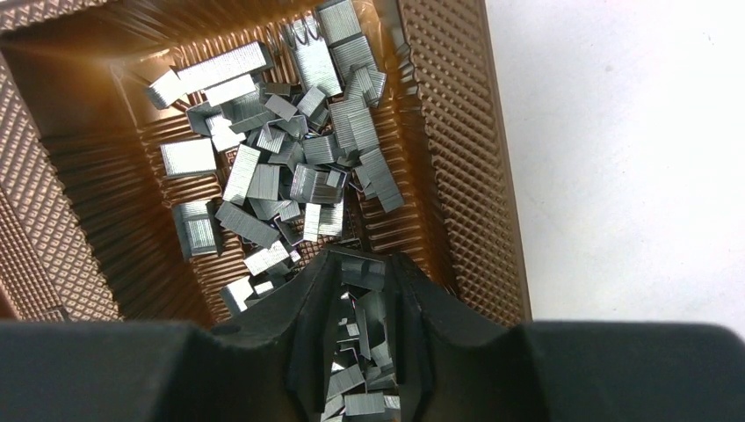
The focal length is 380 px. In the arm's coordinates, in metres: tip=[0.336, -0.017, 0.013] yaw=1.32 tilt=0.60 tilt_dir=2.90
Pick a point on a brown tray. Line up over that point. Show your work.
Brown tray: at (94, 265)
Where the gripper would land: (361, 257)
Gap right in the image ≈ -0.076 m
Gap up in the image ≈ 0.012 m (measured parallel to the ground, though from here the point appears below the landing spot)
Image right, in the arm's axes = (cos(yaw), sin(yaw)) = (cos(1.32), sin(1.32)) = (0.248, 0.969)
Image up, in the arm's axes = (-sin(yaw), cos(yaw)) = (-0.969, 0.248)
Move = gap right · image right + gap up · image up = -0.076 · (0.248, 0.969) + 0.012 · (-0.969, 0.248) = (-0.030, -0.071) m
New position = tip + move = (0.336, -0.017) + (-0.030, -0.071) = (0.306, -0.088) m
Distance to move = √((-0.030)² + (-0.071)²) = 0.077 m
Lined up before the move (within 0.02 m)? 0.077 ≥ 0.02, so no
